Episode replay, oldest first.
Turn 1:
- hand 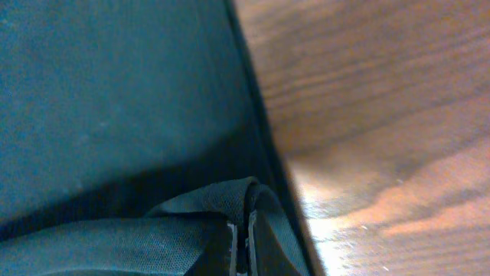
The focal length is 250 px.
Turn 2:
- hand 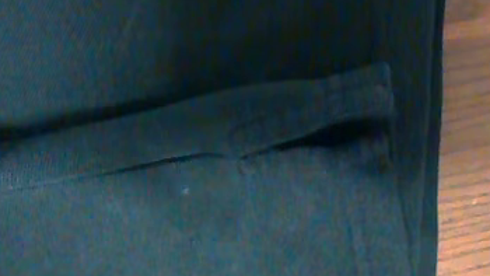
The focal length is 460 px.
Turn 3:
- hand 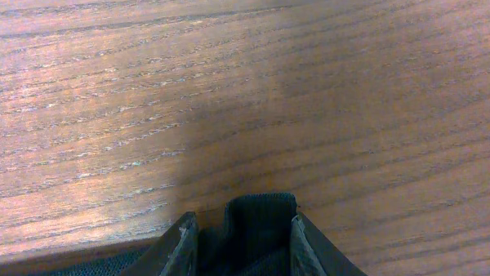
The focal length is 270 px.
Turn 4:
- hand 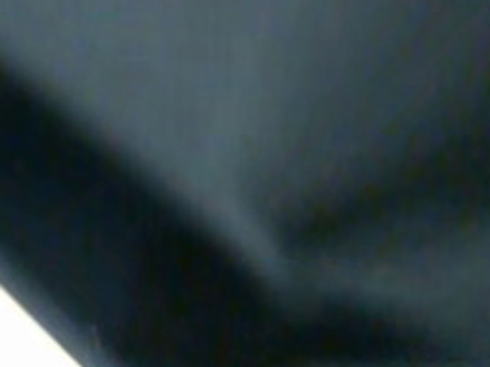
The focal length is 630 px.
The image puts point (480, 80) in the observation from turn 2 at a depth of 14.3 cm.
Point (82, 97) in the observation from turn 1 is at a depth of 15.8 cm.
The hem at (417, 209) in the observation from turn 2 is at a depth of 14.7 cm.
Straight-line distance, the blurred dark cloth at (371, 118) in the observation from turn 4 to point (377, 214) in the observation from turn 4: 1.4 cm.
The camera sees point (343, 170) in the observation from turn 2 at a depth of 14.8 cm.
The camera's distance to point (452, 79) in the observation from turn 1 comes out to 11.8 cm.
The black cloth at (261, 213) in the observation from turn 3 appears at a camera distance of 9.9 cm.
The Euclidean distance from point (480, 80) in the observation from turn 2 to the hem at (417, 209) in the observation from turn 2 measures 4.8 cm.
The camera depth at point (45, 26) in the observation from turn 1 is 16.0 cm.
